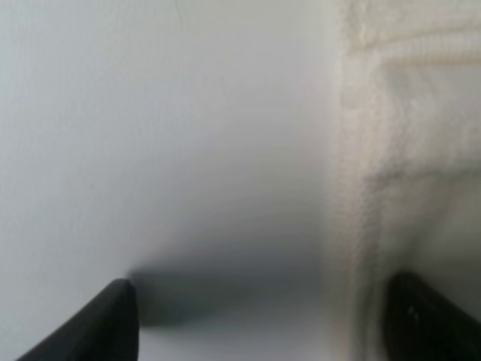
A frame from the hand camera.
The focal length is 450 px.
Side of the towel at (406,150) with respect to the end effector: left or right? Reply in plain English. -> Aligning the TCP with the towel at (406,150) requires a shift to the right.
